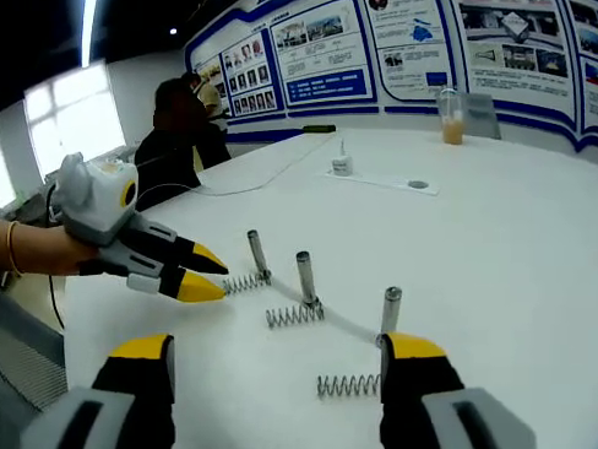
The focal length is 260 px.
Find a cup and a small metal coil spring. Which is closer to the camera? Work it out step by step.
Cup: pixel (450, 99), depth ≈ 58.8 cm
Small metal coil spring: pixel (300, 314), depth ≈ 22.4 cm
Compare the depths: 22.4 < 58.8
Answer: small metal coil spring
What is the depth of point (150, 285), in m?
0.209
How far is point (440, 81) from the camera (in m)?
1.523
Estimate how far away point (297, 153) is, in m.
0.813
